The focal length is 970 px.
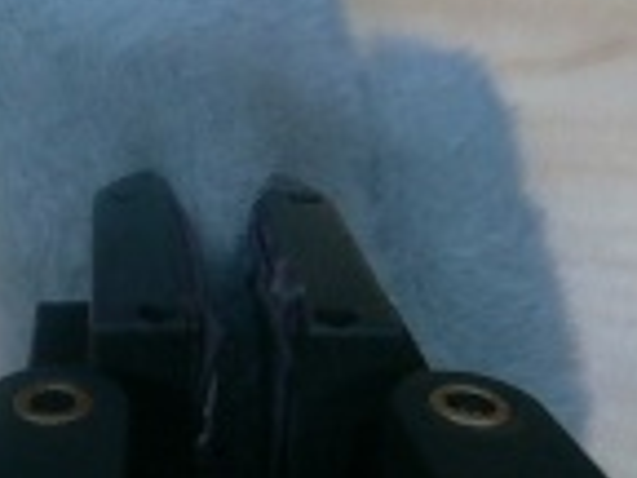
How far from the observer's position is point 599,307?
18.4cm

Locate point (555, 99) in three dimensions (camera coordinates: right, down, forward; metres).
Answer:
(0.045, -0.028, 0.203)

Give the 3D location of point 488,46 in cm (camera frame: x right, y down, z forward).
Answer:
(3.3, -3.9, 20.6)

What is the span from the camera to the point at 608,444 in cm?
17.2

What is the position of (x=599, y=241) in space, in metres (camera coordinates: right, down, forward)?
(0.049, 0.000, 0.190)

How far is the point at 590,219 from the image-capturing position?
191 mm

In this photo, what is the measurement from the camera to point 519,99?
0.201 metres

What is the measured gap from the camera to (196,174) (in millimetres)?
91

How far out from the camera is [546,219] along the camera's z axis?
0.190m

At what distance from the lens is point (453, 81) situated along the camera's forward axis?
193 millimetres

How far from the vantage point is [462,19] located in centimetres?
20.8

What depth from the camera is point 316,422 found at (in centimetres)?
7.4
